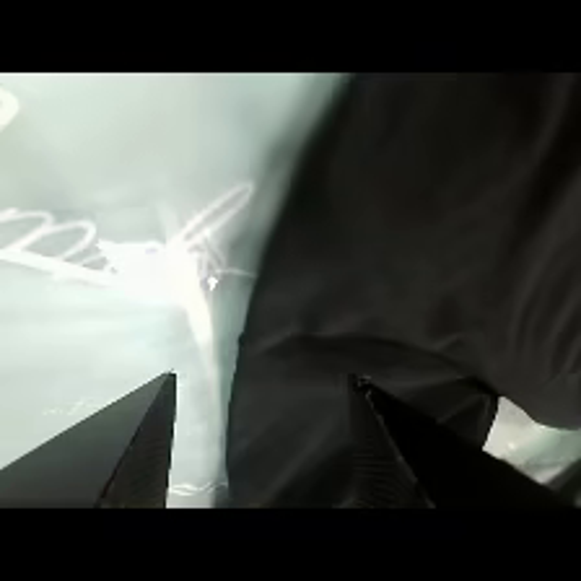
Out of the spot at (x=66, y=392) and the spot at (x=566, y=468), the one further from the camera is the spot at (x=566, y=468).
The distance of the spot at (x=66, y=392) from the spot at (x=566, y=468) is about 0.715m.
